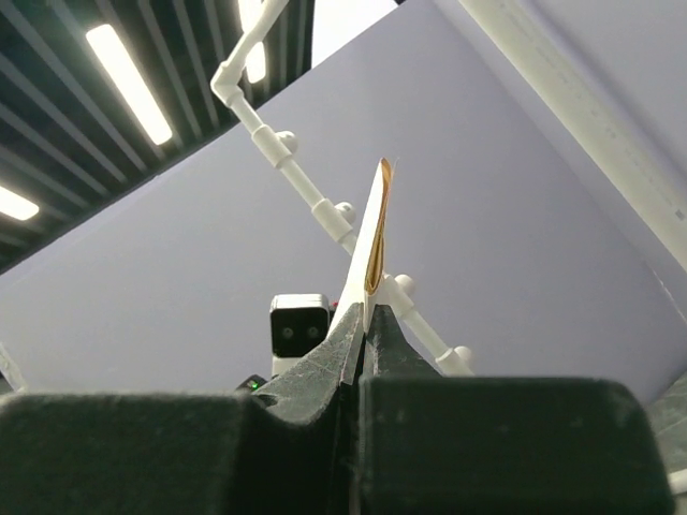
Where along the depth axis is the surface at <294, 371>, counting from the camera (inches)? The surface at <294, 371> sits about 3.6 inches away.
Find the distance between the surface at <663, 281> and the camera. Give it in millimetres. Roughly 831 millimetres from the viewpoint.
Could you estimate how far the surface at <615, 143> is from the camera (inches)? Around 13.5 inches.
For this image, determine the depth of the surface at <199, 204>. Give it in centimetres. That's 87.3 centimetres.
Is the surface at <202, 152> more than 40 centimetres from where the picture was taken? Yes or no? Yes.
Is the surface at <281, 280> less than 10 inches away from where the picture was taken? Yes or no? No.
